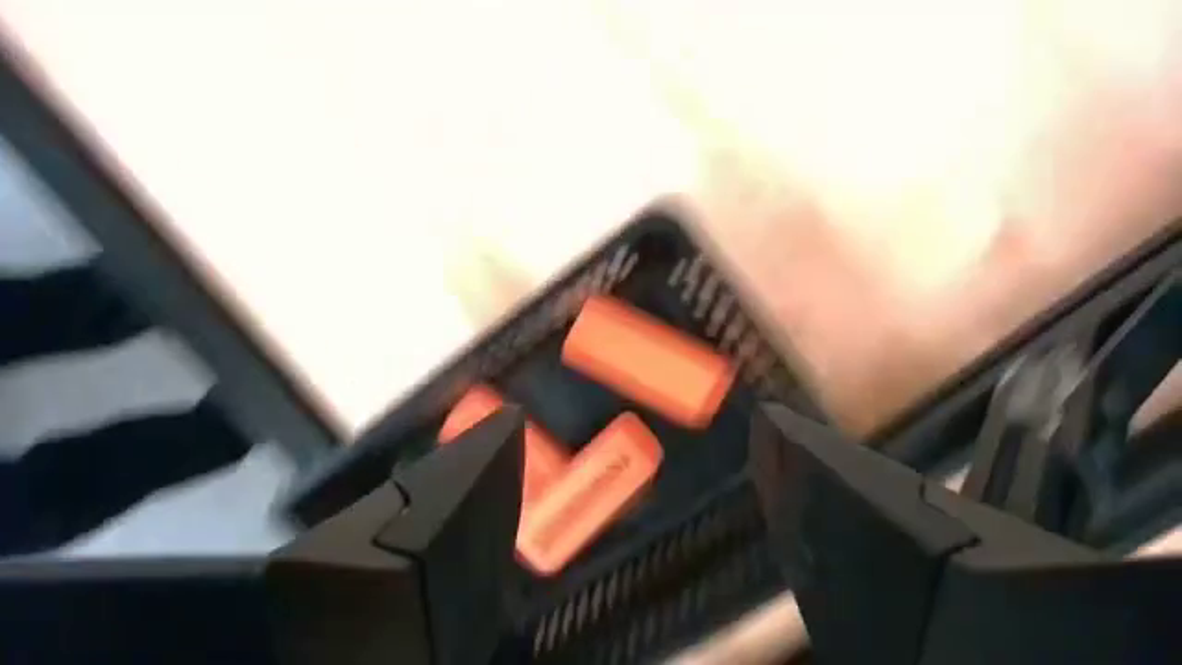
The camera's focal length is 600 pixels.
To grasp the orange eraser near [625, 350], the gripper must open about 25 mm.
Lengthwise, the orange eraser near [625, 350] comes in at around 52 mm.
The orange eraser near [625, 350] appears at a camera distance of 184 mm.
